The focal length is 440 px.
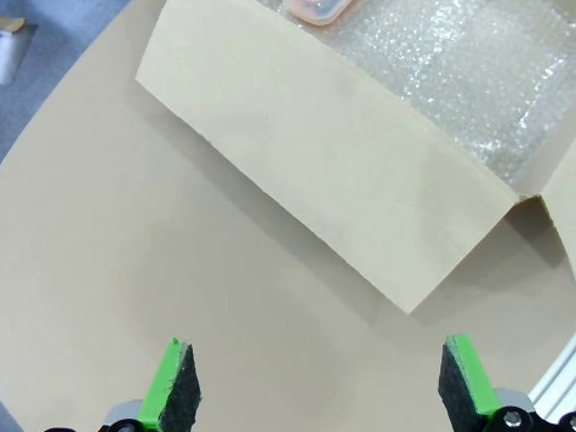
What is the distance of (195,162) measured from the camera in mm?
422

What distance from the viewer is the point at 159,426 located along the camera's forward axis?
0.307 feet

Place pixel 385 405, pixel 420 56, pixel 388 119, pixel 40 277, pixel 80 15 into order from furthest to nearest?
pixel 80 15 > pixel 40 277 > pixel 420 56 > pixel 385 405 > pixel 388 119

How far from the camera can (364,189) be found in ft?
1.084

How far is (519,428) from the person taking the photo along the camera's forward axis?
82 millimetres

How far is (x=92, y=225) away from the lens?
1.411 ft

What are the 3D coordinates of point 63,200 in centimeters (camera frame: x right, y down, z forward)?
(-24.6, -1.8, 44.0)

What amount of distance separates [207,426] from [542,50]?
1.654 feet

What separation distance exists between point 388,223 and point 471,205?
0.065 metres

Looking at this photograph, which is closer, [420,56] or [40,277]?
[420,56]

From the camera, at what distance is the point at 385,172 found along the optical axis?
31.9 centimetres

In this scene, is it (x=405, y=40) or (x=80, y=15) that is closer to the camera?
(x=405, y=40)

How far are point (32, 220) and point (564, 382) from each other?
1.922 ft

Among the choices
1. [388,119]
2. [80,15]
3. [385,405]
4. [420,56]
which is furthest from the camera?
[80,15]

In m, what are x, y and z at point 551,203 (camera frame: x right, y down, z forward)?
(0.185, -0.010, 0.271)

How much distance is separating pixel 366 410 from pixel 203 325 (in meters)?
0.170

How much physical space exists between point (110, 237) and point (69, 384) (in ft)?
0.550

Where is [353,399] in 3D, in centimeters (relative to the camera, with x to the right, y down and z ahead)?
(5.8, 16.5, 36.9)

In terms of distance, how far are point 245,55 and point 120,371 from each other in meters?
0.323

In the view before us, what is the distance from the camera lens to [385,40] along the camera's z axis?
0.404 m

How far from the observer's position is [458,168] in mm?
291

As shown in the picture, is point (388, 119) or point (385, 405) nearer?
point (388, 119)

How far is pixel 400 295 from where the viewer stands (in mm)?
341
